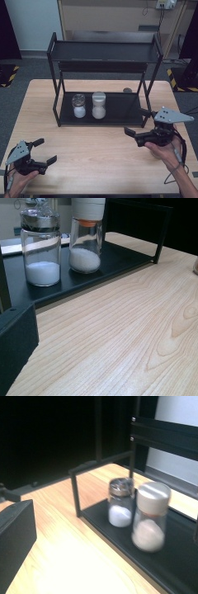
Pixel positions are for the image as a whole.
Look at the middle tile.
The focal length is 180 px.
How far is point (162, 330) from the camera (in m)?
0.245
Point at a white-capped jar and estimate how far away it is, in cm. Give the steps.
Pixel: (86, 237)
Endpoints: (70, 234), (102, 236)
Span in the image = sqrt((102 - 70)^2 + (236 - 234)^2) = 32 px
Physical span ≈ 5.9 cm
Depth = focal length * physical span / span in the image = 180 * 5.9 / 32 = 33.2 cm
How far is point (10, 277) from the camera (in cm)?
30.7
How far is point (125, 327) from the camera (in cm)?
24.2
